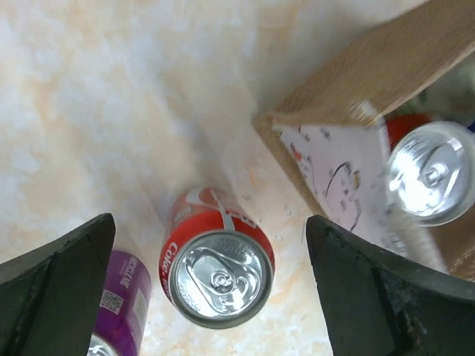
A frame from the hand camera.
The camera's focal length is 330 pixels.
hand lateral shift for the canvas bag at (391, 62) = Right by 9cm
the purple Fanta can at (117, 336) vs the red can at (216, 259) nearest fingers = The red can
the canvas bag at (391, 62) z distance from camera = 16cm
